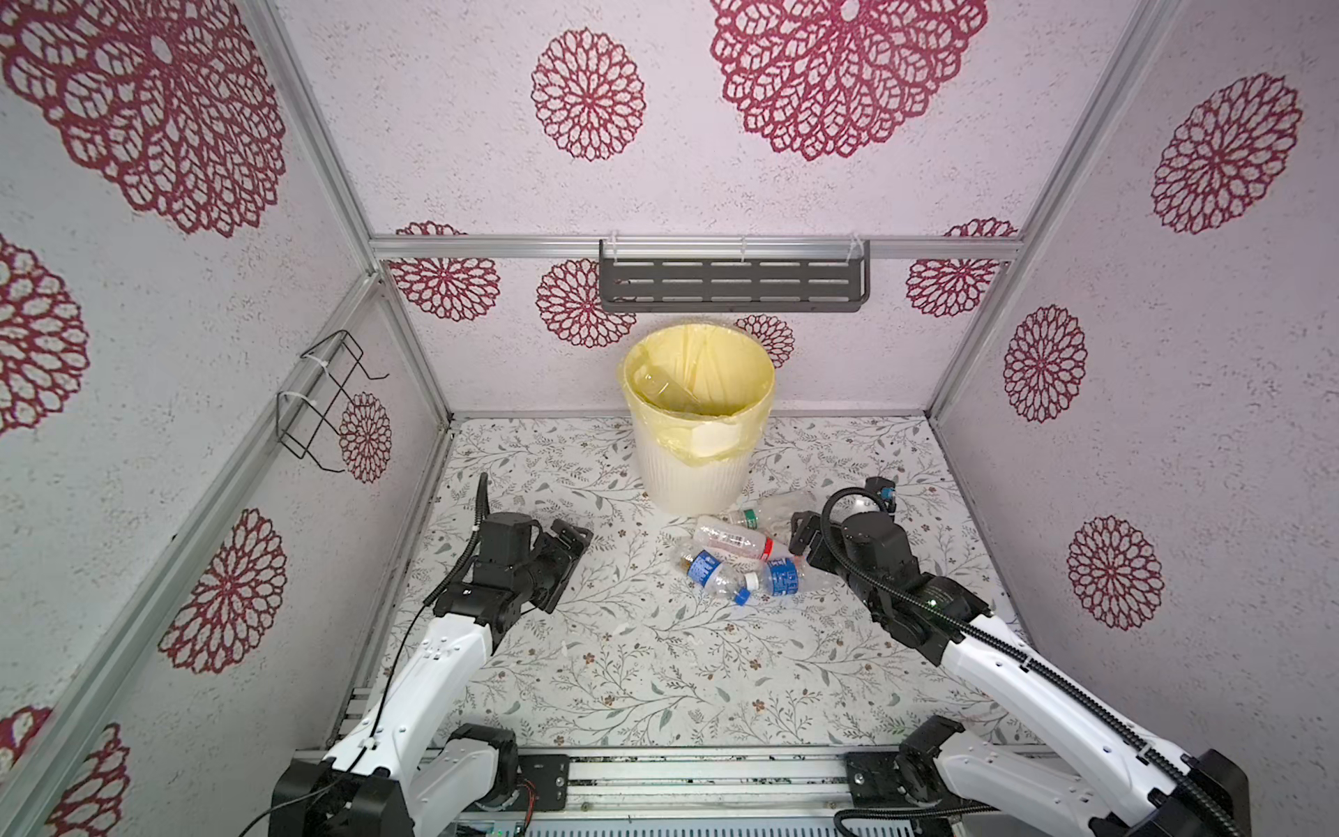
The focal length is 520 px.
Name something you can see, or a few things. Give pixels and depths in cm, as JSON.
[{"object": "cream ribbed waste bin", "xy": [662, 477], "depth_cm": 110.8}]
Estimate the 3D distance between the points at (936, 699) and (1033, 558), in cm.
34.7
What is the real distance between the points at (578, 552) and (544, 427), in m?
0.53
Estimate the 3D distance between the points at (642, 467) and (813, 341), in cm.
46.8
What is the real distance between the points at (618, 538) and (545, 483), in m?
0.21
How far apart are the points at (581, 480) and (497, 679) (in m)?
0.42
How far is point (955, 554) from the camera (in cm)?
100.0
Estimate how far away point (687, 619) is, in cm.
91.9
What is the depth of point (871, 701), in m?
0.83
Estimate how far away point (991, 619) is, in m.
0.53
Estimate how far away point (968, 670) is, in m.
0.52
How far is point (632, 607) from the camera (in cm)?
93.2
